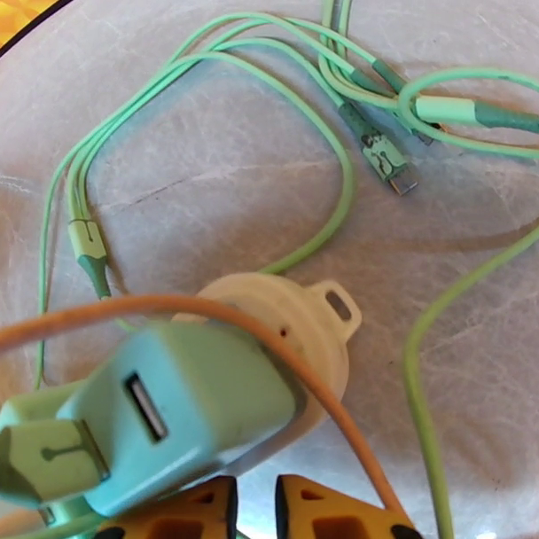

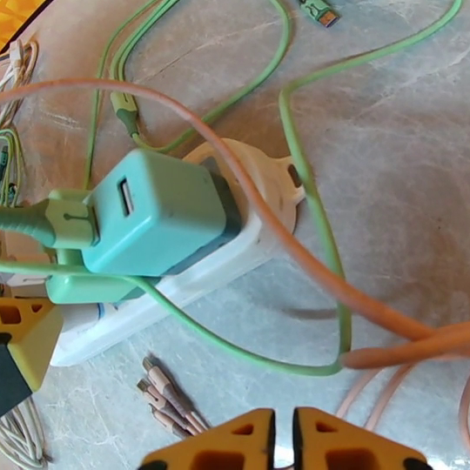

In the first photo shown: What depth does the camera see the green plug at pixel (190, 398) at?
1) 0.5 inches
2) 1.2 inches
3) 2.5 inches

3

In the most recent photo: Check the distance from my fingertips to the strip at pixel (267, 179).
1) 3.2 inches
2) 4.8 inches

1

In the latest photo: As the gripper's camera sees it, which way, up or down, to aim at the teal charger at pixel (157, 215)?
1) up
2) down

1

